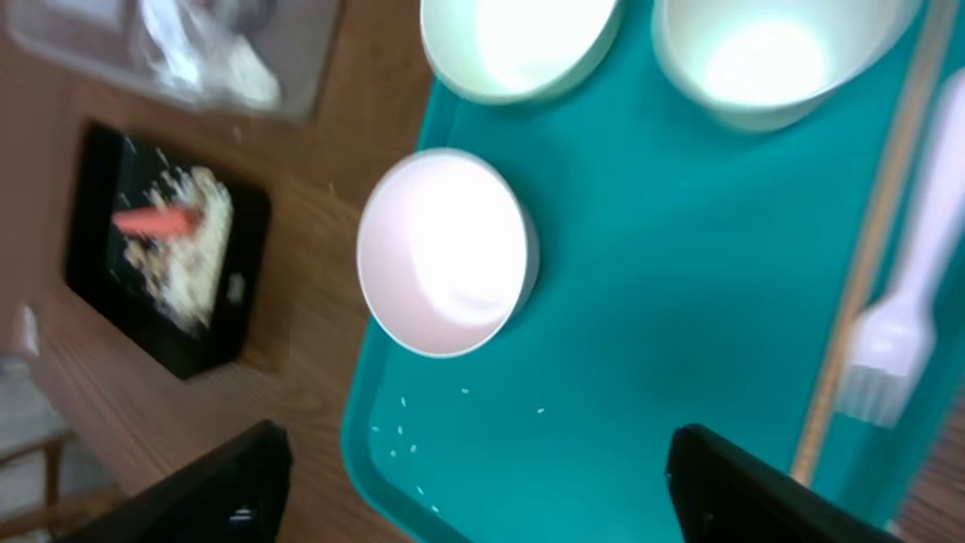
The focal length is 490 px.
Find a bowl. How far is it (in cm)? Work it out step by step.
Location: (447, 234)
Endpoints: (375, 319), (507, 187)
Apparent span = sqrt((507 - 375)^2 + (319 - 187)^2) = 187 px
True span: about 11.4 cm
Depth = focal length * true span / apparent span = 490 * 11.4 / 187 = 29.9 cm
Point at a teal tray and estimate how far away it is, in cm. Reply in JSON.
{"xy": [698, 217], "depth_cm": 25.7}
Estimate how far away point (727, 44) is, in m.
0.178
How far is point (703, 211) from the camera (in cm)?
25.6
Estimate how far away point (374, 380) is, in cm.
36.5
